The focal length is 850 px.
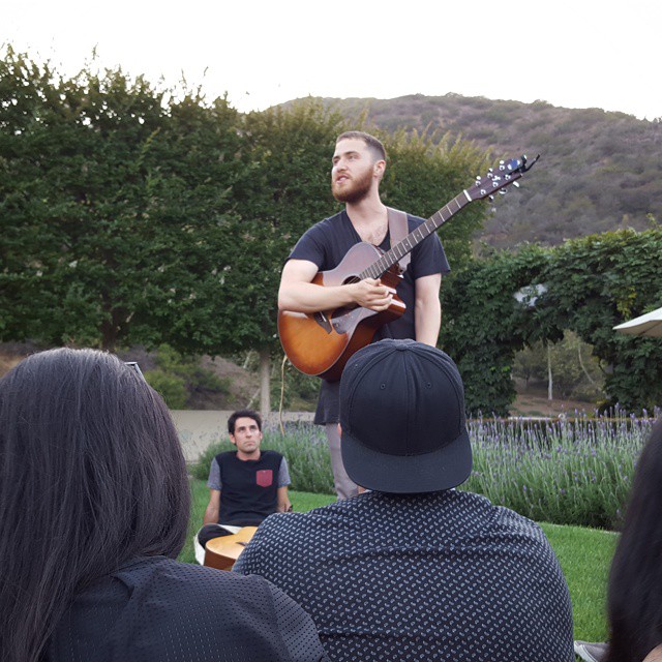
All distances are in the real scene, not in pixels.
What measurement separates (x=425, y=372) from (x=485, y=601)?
51 centimetres

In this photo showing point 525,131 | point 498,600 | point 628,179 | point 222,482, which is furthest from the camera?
point 525,131

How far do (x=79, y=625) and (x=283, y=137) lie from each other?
55.7 feet

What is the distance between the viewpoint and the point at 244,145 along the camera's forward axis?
17266 mm

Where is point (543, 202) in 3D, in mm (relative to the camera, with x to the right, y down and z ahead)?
(14016, -8492, 56188)

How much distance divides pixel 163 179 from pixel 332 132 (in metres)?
4.00

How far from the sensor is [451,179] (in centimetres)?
1912

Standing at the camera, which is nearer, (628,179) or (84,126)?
(84,126)

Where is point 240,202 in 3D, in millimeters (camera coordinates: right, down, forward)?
(-1806, -2569, 17000)

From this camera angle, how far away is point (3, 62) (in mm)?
15242

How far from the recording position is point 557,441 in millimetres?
8531

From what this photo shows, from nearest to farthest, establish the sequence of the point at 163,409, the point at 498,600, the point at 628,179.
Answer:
the point at 163,409
the point at 498,600
the point at 628,179

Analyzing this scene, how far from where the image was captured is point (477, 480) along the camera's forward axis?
8086 mm

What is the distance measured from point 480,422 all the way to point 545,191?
50095mm

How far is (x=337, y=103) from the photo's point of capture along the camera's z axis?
18.4 metres

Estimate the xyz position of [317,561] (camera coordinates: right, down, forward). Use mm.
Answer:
(-29, 476, 1762)

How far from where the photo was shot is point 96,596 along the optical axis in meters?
1.18

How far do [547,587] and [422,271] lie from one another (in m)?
2.20

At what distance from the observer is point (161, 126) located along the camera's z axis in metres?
16.5

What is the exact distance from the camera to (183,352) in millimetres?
17375

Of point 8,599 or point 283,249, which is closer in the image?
point 8,599

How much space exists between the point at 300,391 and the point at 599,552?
2409cm
